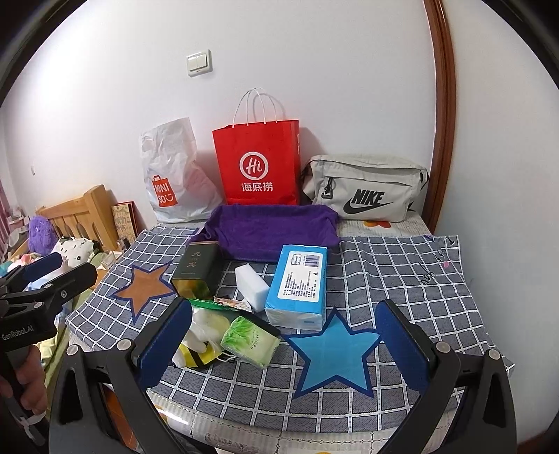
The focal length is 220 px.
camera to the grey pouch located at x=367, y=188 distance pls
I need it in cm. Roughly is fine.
55 centimeters.
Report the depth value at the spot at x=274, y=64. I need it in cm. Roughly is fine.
Roughly 50 centimeters from the viewpoint.
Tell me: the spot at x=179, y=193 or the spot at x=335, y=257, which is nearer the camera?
The spot at x=335, y=257, by the look of it.
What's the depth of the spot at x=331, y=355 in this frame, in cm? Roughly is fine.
Around 29 centimeters.
